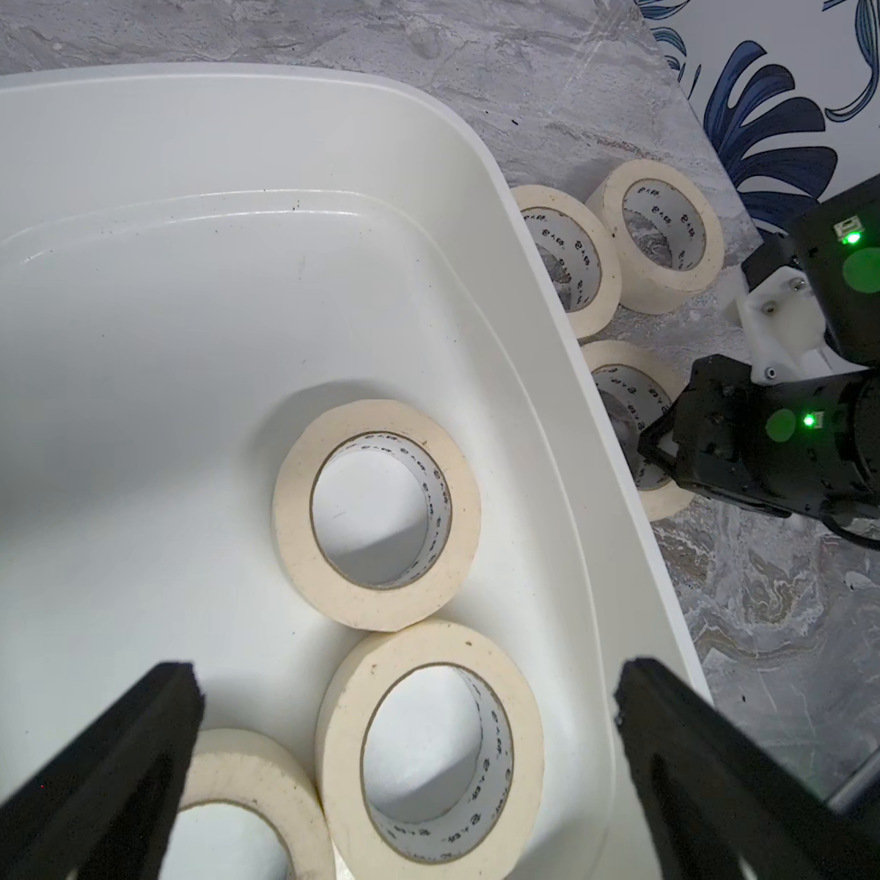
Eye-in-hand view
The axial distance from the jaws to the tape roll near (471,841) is 6.6 cm.
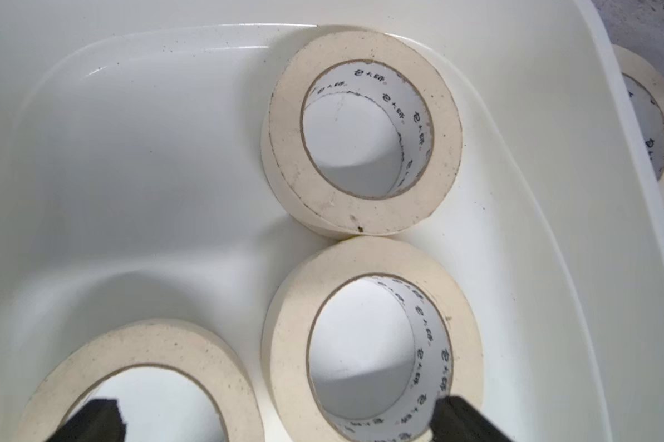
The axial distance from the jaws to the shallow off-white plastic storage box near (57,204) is 13.3 cm.
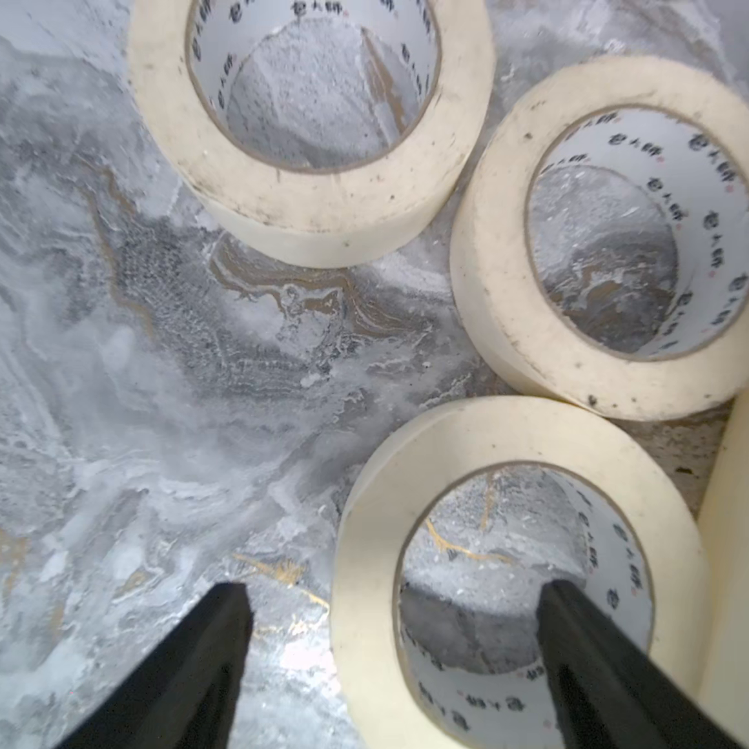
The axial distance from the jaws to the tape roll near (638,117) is 10.7 cm.
